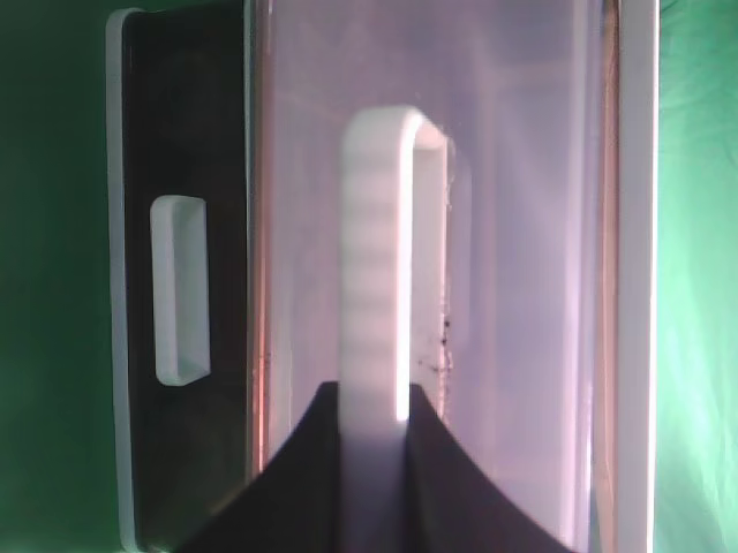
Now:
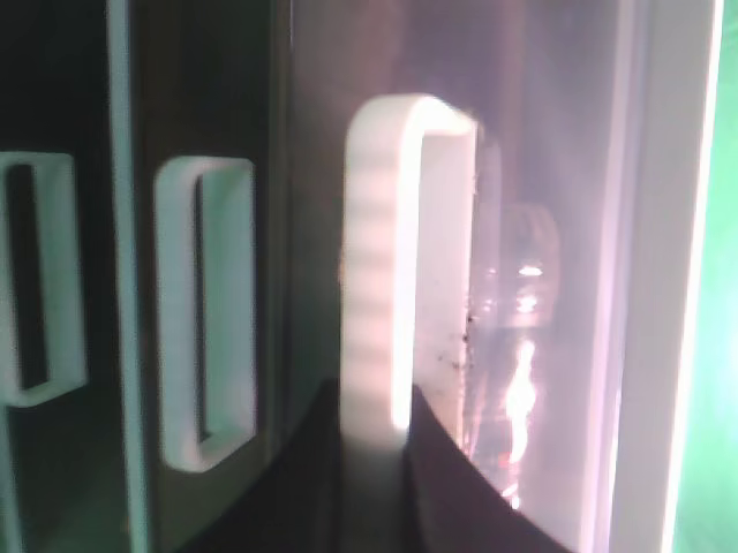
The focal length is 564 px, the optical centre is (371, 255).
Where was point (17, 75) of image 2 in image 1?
[165, 140]
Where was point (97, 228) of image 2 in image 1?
[233, 249]
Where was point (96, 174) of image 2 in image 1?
[234, 210]
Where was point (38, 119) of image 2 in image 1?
[183, 172]
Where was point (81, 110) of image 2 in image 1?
[223, 164]
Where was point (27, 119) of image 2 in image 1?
[172, 172]
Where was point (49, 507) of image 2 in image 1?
[172, 480]
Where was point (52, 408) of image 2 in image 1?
[183, 394]
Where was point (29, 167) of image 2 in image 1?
[183, 206]
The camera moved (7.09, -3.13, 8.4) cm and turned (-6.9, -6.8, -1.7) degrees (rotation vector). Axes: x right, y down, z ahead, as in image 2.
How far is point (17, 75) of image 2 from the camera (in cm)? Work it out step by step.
Match in image 1: (165, 140)
Lens distortion: small
With the camera's turn undone = (165, 140) rotated by (6.9, 6.8, 1.7) degrees = (237, 67)
Parallax in x = 237 - 17 = 220 px
Pixels from centre = 237 - 371 = -134 px
Depth = (focal length × move right - pixels from centre × move ahead) / parallax = (564 × 7.09 - (-134) × 8.4) / 220 = (3998.76 - (-1125.6)) / 220 = 5124.36 / 220 = 23.3 cm
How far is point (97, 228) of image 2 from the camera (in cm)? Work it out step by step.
Match in image 1: (233, 249)
Lens distortion: small
With the camera's turn undone = (233, 249) rotated by (6.9, 6.8, 1.7) degrees = (303, 178)
Parallax in x = 303 - 97 = 206 px
Pixels from centre = 303 - 371 = -68 px
Depth = (focal length × move right - pixels from centre × move ahead) / parallax = (564 × 7.09 - (-68) × 8.4) / 206 = (3998.76 - (-571.2)) / 206 = 4569.96 / 206 = 22.2 cm
